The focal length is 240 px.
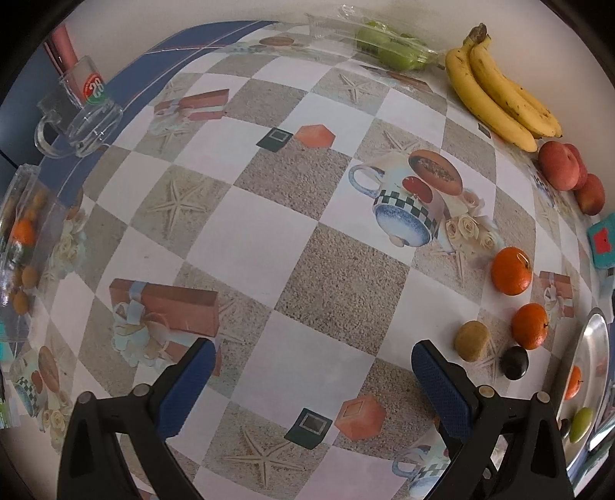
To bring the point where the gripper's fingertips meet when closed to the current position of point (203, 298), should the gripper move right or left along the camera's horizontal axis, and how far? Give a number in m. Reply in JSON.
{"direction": "left", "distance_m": 0.065}

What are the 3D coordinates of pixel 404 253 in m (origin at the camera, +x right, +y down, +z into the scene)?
(0.061, -0.011, 0.146)

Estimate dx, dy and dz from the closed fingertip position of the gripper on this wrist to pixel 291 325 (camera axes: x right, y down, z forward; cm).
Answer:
(-1.1, -0.3, 0.0)

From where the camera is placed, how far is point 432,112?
0.598 feet

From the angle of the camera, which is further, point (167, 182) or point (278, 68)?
point (278, 68)

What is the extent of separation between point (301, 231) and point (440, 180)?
123 millimetres

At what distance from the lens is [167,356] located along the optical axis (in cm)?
12.1

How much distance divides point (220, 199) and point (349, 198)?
3.44 inches

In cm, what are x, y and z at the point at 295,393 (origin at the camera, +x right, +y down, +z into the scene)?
(-0.9, 7.0, 12.1)

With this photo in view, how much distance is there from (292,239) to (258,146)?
8.3 centimetres

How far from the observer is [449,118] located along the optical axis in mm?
183

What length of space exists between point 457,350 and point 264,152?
7.61 inches

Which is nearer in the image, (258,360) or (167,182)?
(258,360)

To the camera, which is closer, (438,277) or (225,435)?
(225,435)

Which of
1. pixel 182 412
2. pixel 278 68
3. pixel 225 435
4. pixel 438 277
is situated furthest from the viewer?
pixel 278 68

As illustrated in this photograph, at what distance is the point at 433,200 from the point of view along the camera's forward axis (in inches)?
6.19

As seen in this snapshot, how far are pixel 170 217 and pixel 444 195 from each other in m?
0.21

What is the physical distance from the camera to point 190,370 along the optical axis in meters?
0.08

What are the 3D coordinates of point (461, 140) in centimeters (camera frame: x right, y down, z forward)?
(15.1, -13.1, 17.5)

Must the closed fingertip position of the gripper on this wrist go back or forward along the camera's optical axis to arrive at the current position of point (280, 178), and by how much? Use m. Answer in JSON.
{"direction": "forward", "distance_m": 0.023}

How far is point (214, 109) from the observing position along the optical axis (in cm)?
16.9

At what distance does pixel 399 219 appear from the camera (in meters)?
0.15

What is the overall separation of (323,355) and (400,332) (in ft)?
0.16

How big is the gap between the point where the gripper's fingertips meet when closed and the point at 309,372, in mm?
23

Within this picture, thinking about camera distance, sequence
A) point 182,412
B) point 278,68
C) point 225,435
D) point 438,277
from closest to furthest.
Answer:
point 182,412
point 225,435
point 438,277
point 278,68

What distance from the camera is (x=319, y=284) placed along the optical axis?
13.8 cm

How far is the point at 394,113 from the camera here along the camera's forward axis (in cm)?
17.6
